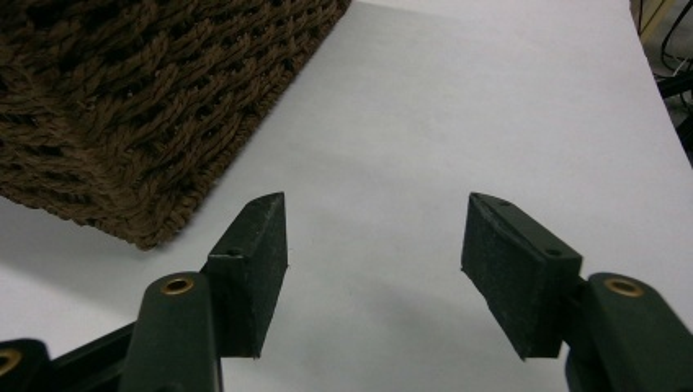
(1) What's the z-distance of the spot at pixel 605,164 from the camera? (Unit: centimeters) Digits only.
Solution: 17.9
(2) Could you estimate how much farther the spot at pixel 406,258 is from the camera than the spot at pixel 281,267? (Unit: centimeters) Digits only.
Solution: 4.6
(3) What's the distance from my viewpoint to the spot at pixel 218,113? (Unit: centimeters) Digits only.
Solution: 14.8
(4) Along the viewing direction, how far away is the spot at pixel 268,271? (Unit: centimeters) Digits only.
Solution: 8.3
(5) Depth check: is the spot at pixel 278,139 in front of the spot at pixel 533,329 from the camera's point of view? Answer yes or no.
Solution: no
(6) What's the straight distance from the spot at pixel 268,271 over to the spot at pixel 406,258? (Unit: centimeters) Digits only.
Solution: 7.2
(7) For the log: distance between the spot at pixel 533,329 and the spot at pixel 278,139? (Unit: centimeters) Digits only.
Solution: 14.5
